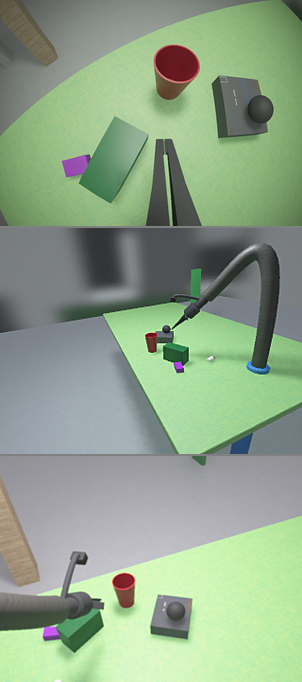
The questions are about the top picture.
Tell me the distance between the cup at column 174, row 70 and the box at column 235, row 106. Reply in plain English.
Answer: I get 14.6 centimetres.
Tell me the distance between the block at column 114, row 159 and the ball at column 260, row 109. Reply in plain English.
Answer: I get 26.2 centimetres.
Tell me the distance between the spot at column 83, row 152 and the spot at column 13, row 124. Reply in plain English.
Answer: I get 24.1 centimetres.
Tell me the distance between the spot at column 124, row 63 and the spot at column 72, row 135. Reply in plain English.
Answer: I get 20.4 centimetres.
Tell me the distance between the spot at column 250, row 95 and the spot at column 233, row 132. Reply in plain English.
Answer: I get 9.9 centimetres.
